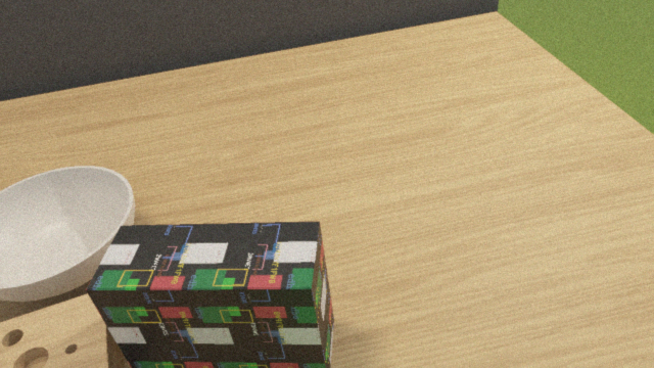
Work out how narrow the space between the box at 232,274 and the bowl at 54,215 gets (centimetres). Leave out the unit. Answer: 6
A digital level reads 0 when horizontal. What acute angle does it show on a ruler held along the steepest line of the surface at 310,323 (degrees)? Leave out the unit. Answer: 90
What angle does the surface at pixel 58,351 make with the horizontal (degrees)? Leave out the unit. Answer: 0
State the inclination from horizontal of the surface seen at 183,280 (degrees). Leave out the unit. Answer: 0
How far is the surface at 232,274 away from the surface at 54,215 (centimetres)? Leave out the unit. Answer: 29
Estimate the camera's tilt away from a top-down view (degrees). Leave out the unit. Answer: 51
